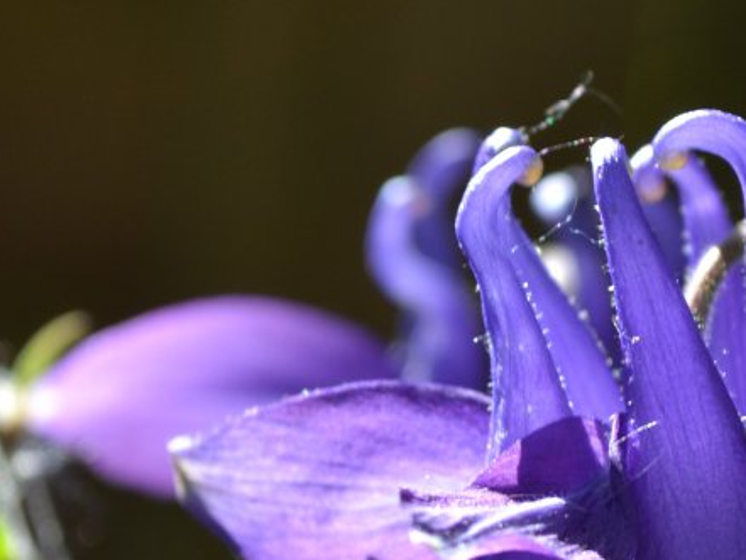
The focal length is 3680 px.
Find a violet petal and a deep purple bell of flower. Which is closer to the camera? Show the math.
Violet petal: pixel (188, 378), depth ≈ 20.3 cm
Deep purple bell of flower: pixel (713, 472), depth ≈ 15.7 cm
Compare the depths: 15.7 < 20.3
Closer: deep purple bell of flower
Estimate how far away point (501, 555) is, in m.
0.156
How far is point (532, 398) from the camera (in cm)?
16.1
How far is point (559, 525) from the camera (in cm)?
15.3
